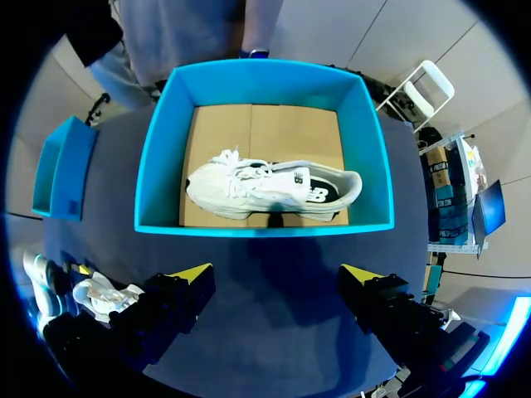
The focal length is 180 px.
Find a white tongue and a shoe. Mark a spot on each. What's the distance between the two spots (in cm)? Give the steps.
White tongue: at (292, 182), depth ≈ 24.5 cm
Shoe: at (233, 186), depth ≈ 25.0 cm
Gap across the image ≈ 8.5 cm
Depth gap = 25.0 - 24.5 = 0.5 cm
Straight-line distance = √(gap across the image² + depth gap²) = √(8.5² + 0.5²) = 8.5 cm
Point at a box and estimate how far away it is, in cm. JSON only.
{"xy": [233, 82], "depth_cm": 28.5}
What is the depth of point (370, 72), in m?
1.27
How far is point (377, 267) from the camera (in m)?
0.35
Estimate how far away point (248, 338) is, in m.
0.30
